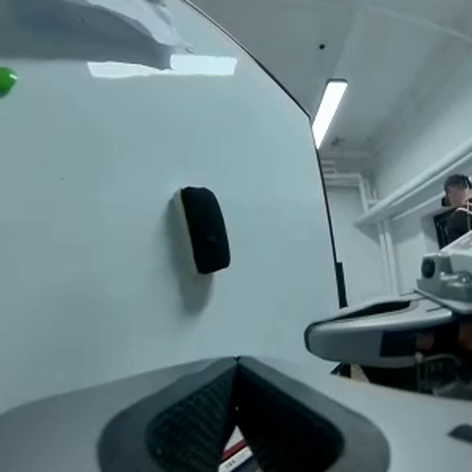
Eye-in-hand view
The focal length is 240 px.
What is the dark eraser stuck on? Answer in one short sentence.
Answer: The dark eraser is on the whiteboard.
From the image, estimate how long the eraser located at (x=205, y=228) really is. [cm] Use a full sentence.
Answer: Measured along its longest side, the eraser located at (x=205, y=228) is about 10.5 cm.
What's the actual width across the eraser located at (x=205, y=228)? [cm] Use a full sentence.
Answer: The real width of the eraser located at (x=205, y=228) is roughly 4.9 cm.
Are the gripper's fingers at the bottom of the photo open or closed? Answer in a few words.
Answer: Closed, tips touching.
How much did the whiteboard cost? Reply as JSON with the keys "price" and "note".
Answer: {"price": null, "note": "The photo doesn't show what the whiteboard cost, so I can't tell."}
